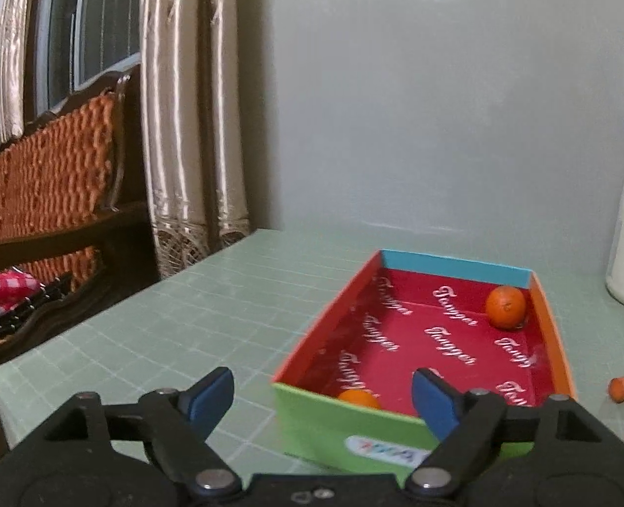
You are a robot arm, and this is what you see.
Query: Where along the depth axis is the box at (358, 428), counting from the camera?
Result: roughly 16.5 cm
Query: Of point (394, 263) and point (296, 236), is the latter farther from the camera? True or false?
Result: true
Query: Give the depth of point (224, 115) relative to the camera.
Result: roughly 61.6 cm
